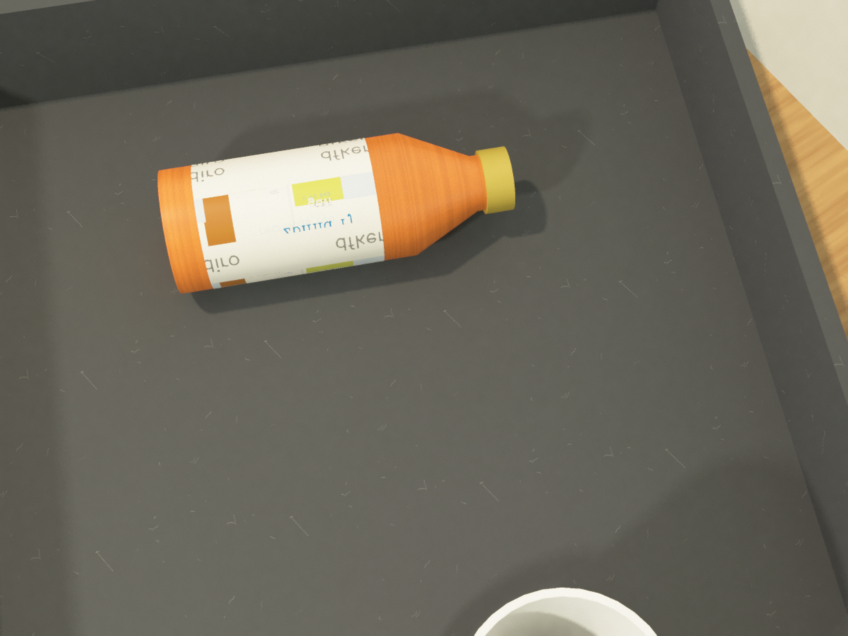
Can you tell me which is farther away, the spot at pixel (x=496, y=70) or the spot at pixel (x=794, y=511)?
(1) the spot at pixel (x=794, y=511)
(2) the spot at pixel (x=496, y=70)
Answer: 2
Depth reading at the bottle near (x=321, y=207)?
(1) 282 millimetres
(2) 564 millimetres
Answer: 2
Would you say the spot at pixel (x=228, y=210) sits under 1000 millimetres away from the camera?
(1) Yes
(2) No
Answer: 1
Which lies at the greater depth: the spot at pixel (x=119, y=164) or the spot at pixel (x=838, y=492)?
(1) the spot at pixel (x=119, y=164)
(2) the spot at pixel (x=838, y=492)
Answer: 1
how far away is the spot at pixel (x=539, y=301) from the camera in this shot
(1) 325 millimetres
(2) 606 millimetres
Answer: 2
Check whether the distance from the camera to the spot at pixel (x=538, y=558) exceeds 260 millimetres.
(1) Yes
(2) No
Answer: 1
